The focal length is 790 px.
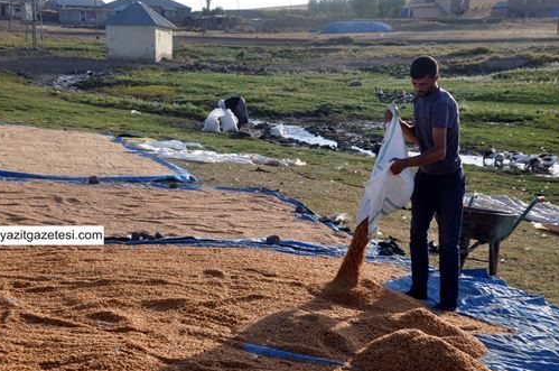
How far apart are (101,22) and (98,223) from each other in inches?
2723

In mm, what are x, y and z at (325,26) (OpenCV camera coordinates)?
(4409, -15284, 76172)

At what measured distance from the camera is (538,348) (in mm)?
5423

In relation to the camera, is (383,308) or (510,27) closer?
(383,308)

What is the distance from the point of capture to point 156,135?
608 inches

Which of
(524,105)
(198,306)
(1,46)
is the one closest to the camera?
(198,306)

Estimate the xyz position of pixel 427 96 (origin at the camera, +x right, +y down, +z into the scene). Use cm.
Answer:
(109, -65, 586)

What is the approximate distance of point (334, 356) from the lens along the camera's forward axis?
15.8 feet

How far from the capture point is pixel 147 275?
6.17m

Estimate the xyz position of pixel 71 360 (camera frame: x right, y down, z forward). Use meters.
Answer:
(-1.18, 0.99, 4.43)

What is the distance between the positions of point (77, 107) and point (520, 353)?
16.2 m

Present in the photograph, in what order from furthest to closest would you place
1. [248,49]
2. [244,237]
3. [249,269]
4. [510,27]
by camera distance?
[510,27], [248,49], [244,237], [249,269]

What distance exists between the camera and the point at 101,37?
52.5 m

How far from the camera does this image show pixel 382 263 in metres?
7.34

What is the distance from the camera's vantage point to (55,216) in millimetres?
8268

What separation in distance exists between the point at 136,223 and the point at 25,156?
410 cm

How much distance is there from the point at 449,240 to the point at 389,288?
747 mm

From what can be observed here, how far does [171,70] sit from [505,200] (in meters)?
25.9

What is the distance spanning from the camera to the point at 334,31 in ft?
220

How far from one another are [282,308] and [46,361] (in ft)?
5.90

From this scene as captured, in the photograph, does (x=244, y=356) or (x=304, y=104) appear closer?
(x=244, y=356)

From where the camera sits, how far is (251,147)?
50.0 feet

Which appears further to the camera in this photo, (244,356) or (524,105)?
(524,105)
